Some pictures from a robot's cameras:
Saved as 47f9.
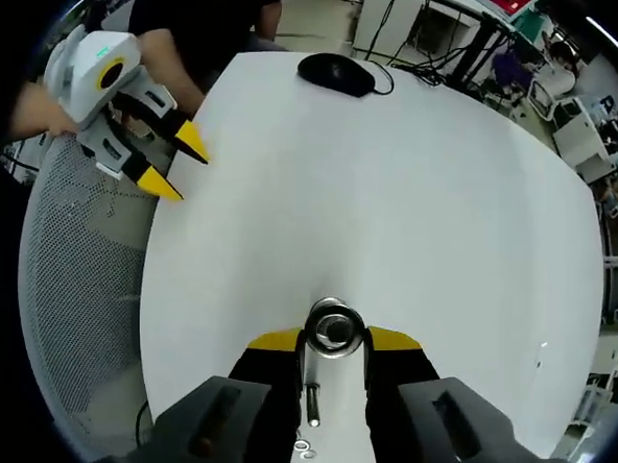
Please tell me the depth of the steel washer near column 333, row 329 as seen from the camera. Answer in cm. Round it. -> 12 cm
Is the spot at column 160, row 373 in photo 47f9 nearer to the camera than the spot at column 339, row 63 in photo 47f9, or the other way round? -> the spot at column 160, row 373 in photo 47f9
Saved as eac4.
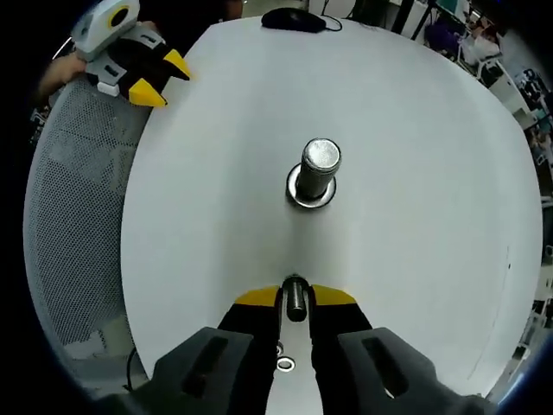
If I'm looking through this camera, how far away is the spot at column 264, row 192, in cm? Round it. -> 15 cm
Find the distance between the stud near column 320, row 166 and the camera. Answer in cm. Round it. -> 8 cm
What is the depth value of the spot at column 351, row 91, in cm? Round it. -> 17 cm
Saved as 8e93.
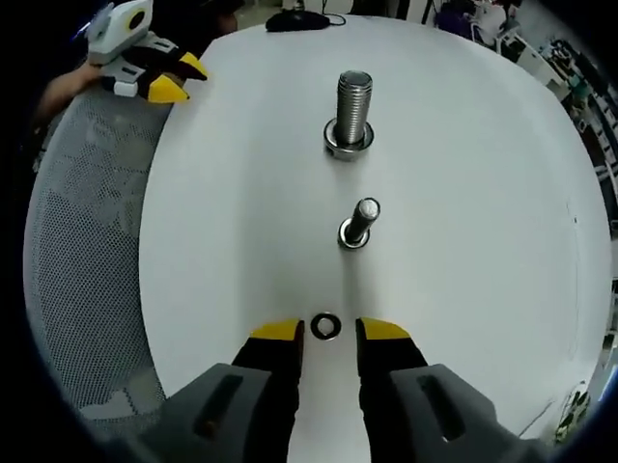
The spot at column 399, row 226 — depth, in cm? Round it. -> 14 cm
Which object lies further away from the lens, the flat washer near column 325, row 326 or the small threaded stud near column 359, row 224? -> the flat washer
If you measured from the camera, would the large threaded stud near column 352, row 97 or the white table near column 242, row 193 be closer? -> the large threaded stud
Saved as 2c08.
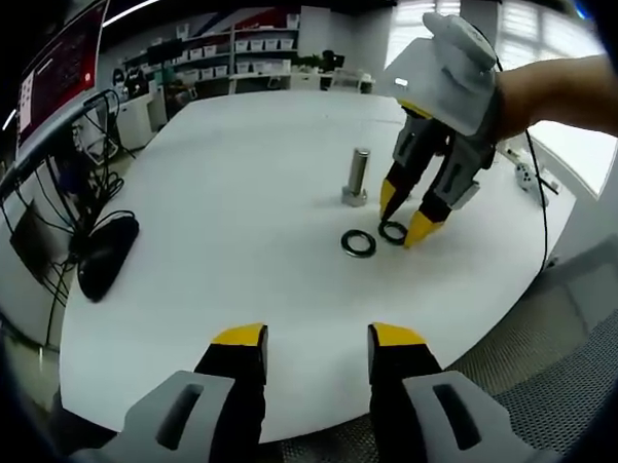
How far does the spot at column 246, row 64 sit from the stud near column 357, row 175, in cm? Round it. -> 511 cm
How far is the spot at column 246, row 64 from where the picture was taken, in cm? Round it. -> 359 cm
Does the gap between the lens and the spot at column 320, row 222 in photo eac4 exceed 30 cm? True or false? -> false
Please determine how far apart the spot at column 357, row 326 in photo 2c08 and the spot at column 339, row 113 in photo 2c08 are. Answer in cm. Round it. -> 63 cm
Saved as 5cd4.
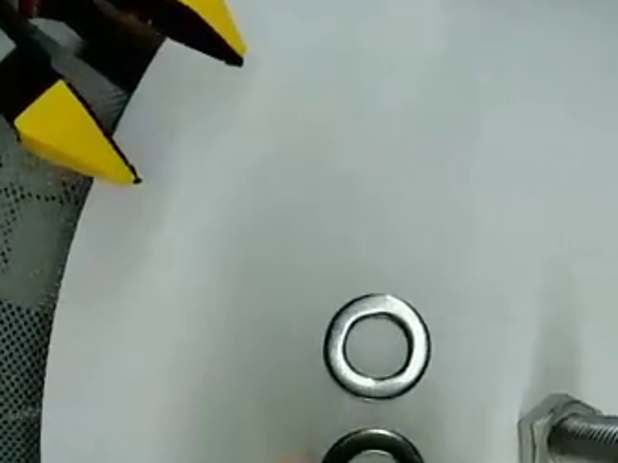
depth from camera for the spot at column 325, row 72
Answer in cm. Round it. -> 18 cm
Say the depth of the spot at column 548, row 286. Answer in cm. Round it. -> 13 cm
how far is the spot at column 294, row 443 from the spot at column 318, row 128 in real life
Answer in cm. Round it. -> 13 cm
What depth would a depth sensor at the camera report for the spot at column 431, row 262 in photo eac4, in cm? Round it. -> 13 cm
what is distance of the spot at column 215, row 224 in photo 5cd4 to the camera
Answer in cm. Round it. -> 15 cm
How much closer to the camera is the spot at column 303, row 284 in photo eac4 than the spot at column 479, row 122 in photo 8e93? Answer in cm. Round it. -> 3 cm
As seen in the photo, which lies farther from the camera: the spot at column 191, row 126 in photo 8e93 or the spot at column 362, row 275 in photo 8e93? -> the spot at column 191, row 126 in photo 8e93
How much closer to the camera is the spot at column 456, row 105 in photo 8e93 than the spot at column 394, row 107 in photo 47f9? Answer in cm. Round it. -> 9 cm
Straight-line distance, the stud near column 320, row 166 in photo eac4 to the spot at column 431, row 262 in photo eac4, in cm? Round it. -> 16 cm
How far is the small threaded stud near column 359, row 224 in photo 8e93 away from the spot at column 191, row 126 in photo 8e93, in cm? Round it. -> 21 cm
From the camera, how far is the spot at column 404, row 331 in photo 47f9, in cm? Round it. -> 19 cm
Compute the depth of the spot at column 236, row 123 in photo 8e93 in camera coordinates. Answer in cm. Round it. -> 16 cm
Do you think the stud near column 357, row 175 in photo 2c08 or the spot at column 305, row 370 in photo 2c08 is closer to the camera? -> the spot at column 305, row 370 in photo 2c08
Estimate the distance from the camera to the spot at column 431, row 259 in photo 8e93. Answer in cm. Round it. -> 13 cm
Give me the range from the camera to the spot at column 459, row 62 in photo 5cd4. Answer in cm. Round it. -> 18 cm
